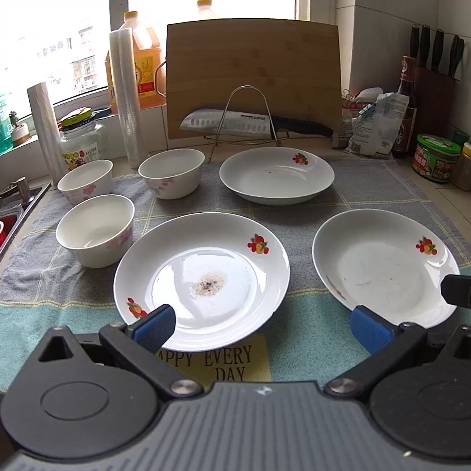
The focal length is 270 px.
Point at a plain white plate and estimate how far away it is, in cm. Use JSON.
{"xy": [263, 175], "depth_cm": 45.6}
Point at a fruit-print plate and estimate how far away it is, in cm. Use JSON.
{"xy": [219, 267], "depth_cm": 29.8}
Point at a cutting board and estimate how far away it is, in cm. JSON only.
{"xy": [290, 59], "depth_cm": 44.7}
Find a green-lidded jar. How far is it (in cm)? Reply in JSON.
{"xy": [437, 154], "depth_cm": 44.4}
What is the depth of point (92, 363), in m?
0.06
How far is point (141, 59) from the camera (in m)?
0.44
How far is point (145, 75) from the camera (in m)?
0.46
